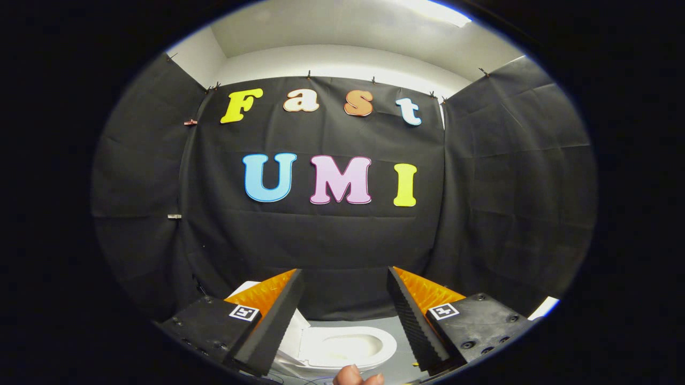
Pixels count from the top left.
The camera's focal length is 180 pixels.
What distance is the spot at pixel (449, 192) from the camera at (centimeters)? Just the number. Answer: 108.0
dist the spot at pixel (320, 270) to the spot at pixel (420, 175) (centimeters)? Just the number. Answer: 94.6
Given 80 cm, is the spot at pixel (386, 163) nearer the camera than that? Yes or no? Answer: no
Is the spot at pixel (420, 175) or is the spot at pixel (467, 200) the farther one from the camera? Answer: spot at pixel (420, 175)
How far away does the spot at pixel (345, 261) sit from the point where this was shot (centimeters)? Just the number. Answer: 98.5
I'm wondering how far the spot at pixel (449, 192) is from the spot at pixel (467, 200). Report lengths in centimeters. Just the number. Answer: 16.8
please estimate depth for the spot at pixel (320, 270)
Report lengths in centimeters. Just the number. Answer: 95.3
